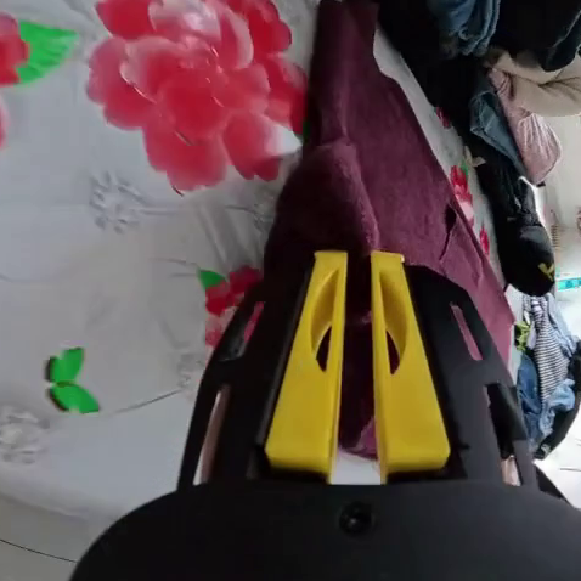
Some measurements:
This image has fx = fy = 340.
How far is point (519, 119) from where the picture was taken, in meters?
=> ~0.88 m
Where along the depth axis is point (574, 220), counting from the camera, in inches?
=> ~130 in
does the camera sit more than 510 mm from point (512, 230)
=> Yep
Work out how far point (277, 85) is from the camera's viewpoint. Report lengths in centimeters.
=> ~46 cm
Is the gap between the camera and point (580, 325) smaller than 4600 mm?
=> Yep
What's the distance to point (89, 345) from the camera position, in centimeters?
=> ~31 cm
